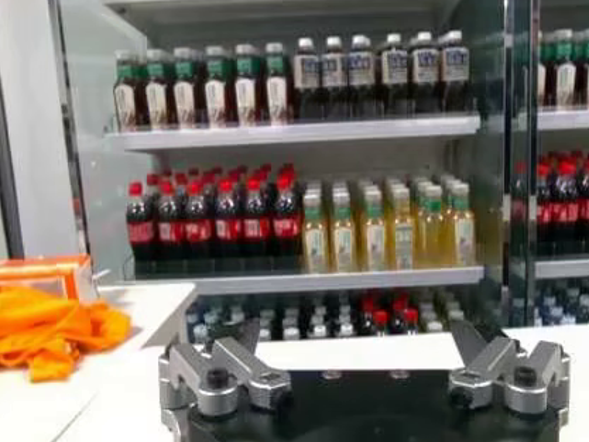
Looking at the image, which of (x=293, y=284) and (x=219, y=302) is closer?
(x=293, y=284)

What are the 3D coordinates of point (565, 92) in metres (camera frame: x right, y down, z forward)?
(0.650, -0.308, 1.062)

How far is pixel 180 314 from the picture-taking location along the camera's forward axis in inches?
31.69

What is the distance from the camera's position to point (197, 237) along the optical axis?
113.7cm

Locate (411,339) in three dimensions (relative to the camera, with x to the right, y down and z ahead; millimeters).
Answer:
(153, 154, 600)

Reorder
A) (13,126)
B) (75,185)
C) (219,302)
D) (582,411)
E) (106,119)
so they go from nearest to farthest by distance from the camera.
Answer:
(582,411)
(75,185)
(106,119)
(219,302)
(13,126)

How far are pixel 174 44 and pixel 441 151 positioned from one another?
87.6 centimetres

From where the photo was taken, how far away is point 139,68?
1.138 m

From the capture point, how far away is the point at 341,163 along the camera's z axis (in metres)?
1.407

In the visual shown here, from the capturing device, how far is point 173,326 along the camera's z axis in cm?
76.7

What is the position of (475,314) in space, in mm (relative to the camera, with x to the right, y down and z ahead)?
(471, 242, 1181)

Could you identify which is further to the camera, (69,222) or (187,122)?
(69,222)

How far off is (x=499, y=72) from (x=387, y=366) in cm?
72.0

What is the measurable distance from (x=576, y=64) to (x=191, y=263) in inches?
41.29

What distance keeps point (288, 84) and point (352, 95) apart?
0.507ft

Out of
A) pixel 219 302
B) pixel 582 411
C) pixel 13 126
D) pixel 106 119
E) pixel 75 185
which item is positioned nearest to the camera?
pixel 582 411

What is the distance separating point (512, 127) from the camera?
0.952 metres

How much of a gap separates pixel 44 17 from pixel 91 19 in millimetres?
738

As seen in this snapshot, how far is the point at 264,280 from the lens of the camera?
112.5cm

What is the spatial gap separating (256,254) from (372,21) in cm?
75.9

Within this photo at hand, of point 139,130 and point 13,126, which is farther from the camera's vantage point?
point 13,126

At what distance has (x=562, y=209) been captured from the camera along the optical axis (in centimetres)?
108.3

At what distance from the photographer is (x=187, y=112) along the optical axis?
3.677 ft
